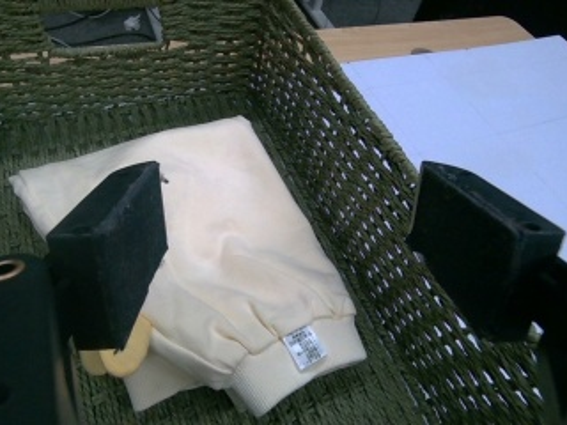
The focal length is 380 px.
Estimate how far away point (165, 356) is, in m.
0.194
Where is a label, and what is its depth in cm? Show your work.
Pixel: (305, 347)
Endpoints: (296, 330), (313, 363)
Size in pixels = sqrt((313 - 296)^2 + (363 - 330)^2) = 37 px
Physical size: about 2.0 cm
Distance = focal length * physical size / size in pixels = 380 * 2.0 / 37 = 20.5 cm
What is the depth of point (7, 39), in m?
0.260
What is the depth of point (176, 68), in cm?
33.1
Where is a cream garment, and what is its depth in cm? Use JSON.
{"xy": [213, 257], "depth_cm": 24.6}
